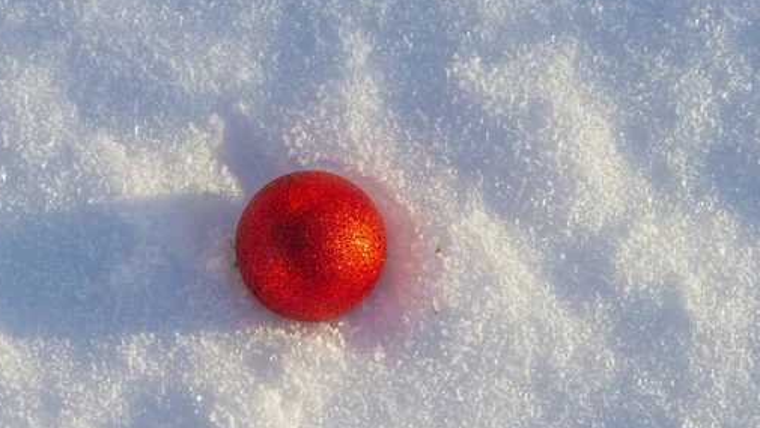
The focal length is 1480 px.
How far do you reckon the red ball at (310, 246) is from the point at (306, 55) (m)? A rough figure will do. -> 0.10 meters
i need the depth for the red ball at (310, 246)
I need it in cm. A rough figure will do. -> 59 centimeters
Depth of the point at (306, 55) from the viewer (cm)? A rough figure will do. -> 65 centimeters
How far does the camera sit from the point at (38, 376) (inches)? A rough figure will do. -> 25 inches
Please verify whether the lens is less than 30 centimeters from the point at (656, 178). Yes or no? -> no
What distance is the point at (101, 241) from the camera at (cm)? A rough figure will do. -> 64 centimeters
